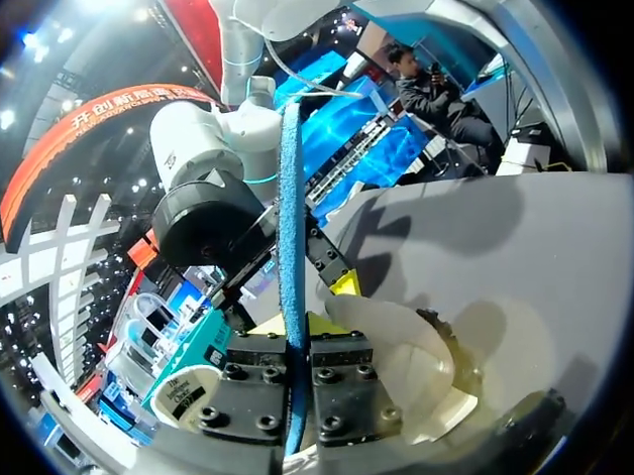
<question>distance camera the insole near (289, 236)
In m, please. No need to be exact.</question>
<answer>0.08 m</answer>
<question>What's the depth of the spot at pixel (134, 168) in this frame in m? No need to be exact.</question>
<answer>3.94 m</answer>
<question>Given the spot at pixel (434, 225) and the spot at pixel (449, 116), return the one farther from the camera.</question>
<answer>the spot at pixel (449, 116)</answer>
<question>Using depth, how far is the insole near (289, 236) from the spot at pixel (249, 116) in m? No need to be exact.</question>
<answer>0.27 m</answer>
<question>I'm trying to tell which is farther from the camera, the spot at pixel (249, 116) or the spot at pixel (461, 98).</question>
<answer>the spot at pixel (461, 98)</answer>
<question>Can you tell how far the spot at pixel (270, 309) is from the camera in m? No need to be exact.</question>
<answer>0.64 m</answer>
